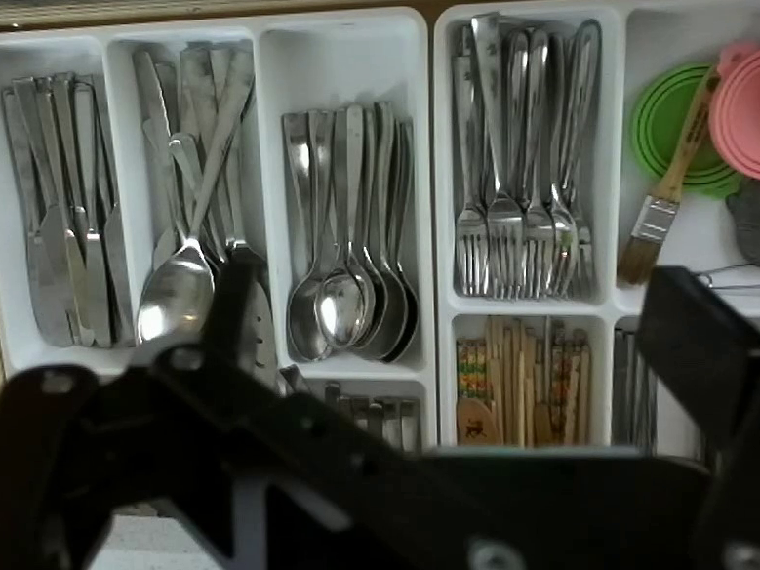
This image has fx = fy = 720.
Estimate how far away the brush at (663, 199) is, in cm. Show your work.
Physical span ~ 16.2 cm
Opposite edges: (628, 283), (717, 73)
Span in pixels = sqrt((717 - 628)**2 + (283 - 73)**2) = 228 px
Distance = focal length * physical span / span in pixels = 720 * 16.2 / 228 = 51.2 cm
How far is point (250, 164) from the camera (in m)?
0.572
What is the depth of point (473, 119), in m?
0.528
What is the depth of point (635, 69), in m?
0.520
